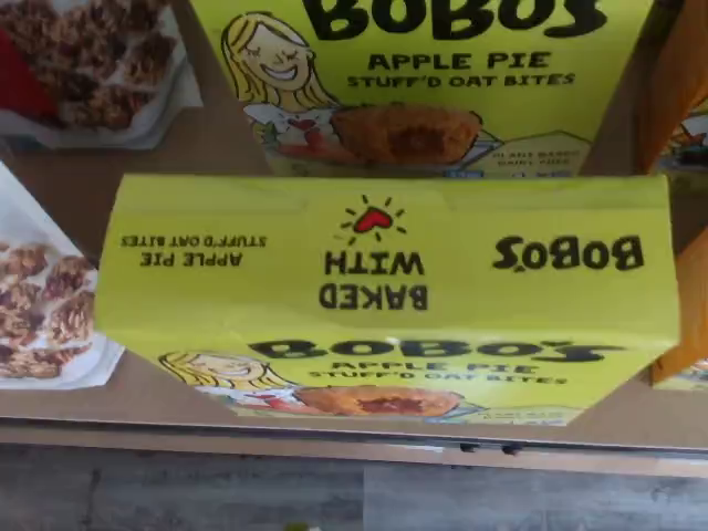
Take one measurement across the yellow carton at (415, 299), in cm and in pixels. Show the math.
Real size ≈ 15.2 cm
Edge pixels: (97, 298), (676, 300)
Size in pixels = √((676 - 97)² + (300 - 298)²) = 579 px
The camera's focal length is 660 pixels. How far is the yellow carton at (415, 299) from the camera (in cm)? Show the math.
Depth = focal length × real size / size in pixels = 660 × 15.2 / 579 = 17.3 cm
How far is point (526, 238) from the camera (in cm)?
17.6
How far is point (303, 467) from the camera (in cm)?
103.0
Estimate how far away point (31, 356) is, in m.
0.291
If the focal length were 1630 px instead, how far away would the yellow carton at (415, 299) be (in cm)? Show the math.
Depth = focal length × real size / size in pixels = 1630 × 15.2 / 579 = 42.8 cm
